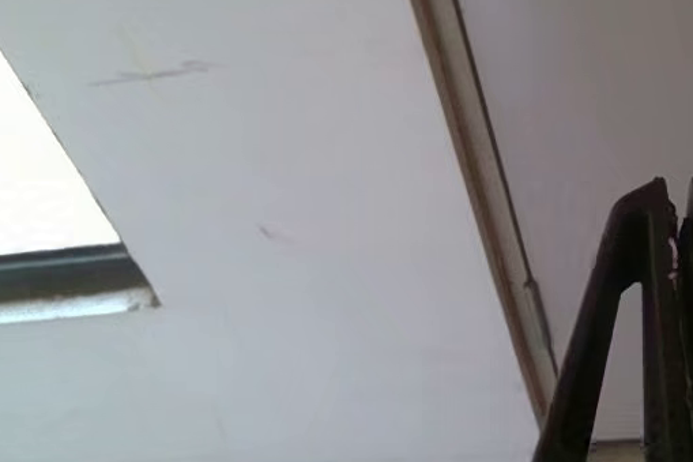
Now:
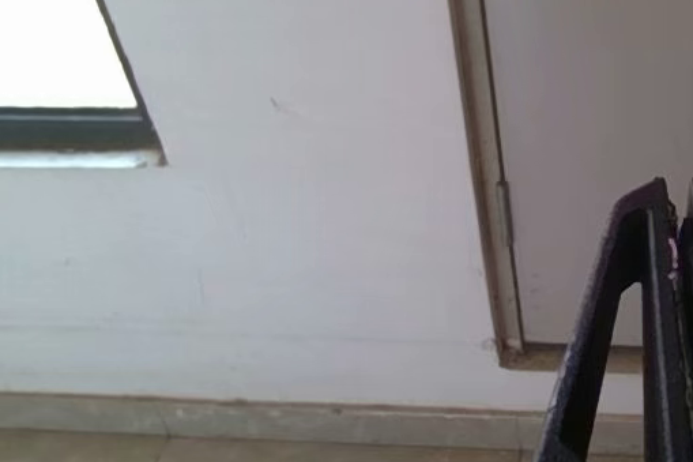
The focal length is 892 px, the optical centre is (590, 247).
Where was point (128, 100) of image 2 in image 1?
[110, 236]
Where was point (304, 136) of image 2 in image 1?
[302, 261]
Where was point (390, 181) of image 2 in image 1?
[404, 297]
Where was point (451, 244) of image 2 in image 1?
[481, 354]
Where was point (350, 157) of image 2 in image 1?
[356, 276]
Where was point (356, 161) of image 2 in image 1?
[363, 280]
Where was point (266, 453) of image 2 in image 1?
out of view
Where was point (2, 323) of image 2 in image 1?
out of view
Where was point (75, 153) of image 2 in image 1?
[62, 301]
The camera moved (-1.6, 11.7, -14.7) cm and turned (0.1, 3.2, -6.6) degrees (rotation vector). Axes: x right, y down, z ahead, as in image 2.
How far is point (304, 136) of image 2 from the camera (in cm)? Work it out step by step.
In image 1: (302, 261)
Lens distortion: small
Without the rotation = (302, 261) rotated by (-0.1, -3.2, 6.6) degrees = (246, 226)
Shift in y = 226 - 136 = 90 px
Pixels from centre = 226 - 247 = -21 px
Depth = (focal length * move down - pixels from centre * move ahead) / shift = (892 * 11.7 - (-21) * (-14.7)) / 90 = (10436.4 - 308.7) / 90 = 10127.7 / 90 = 112.5 cm
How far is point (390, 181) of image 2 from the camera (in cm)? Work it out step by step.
In image 1: (404, 297)
Lens distortion: small
Without the rotation = (404, 297) rotated by (-0.1, -3.2, 6.6) degrees = (347, 274)
Shift in y = 274 - 181 = 93 px
Pixels from centre = 274 - 247 = 27 px
Depth = (focal length * move down - pixels from centre * move ahead) / shift = (892 * 11.7 - 27 * (-14.7)) / 93 = (10436.4 - (-396.9)) / 93 = 10833.3 / 93 = 116.5 cm
